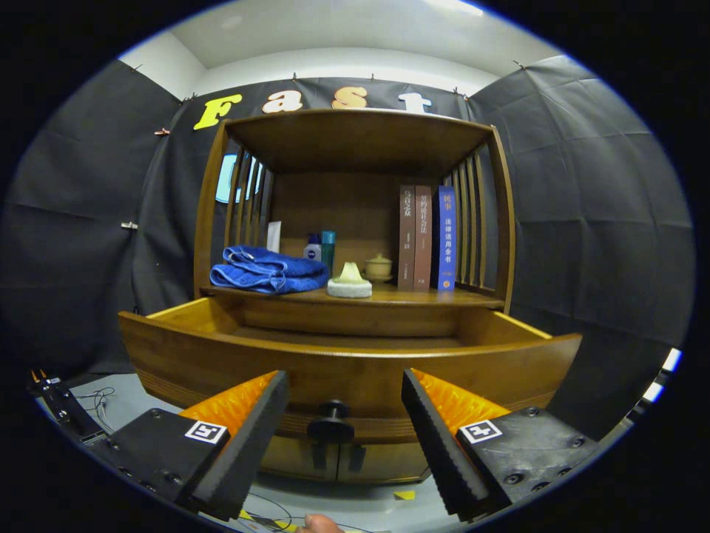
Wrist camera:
The drawer at pixel (350, 363) lies at roughly 170 mm from the camera.
The depth of the wooden cabinet at pixel (353, 141) is 485 mm.
Between the spot at (427, 341) and the small lidded cup at pixel (378, 266), the greater distance from the camera belongs to the small lidded cup at pixel (378, 266).
From the lens, the folded blue towel at pixel (268, 270) is about 398 mm away.
Looking at the white sponge at pixel (349, 289) and the spot at (151, 303), what sits nearer the lens is the white sponge at pixel (349, 289).
The spot at (286, 107) sits 1077 mm from the camera.
